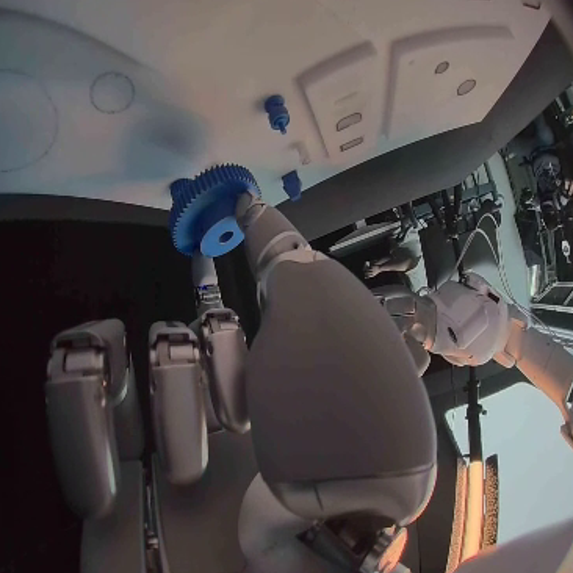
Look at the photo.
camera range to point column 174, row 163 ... 14 cm.
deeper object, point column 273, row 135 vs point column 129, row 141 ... Point column 273, row 135.
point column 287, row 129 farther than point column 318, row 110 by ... 2 cm.
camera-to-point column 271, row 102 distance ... 13 cm.
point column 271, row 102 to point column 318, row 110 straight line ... 4 cm.
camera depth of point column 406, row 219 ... 132 cm.
